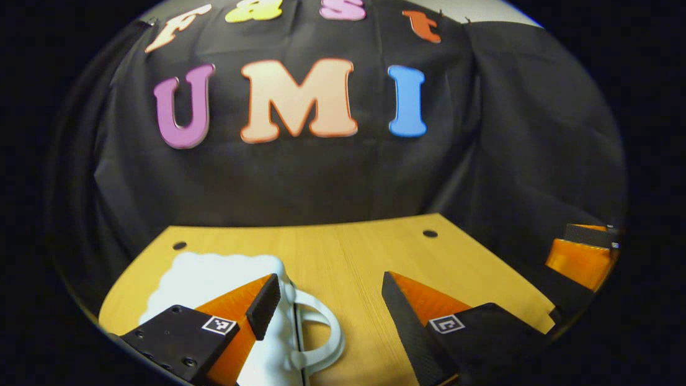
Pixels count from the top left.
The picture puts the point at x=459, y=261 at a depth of 44.6 centimeters.
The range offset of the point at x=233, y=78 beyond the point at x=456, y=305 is 33.5 centimeters.
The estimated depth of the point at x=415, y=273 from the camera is 42.3 centimeters.
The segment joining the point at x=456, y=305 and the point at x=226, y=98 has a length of 65.1 centimeters.
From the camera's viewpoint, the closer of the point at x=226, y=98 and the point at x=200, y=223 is the point at x=226, y=98.
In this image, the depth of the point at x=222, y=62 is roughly 38.2 centimeters.
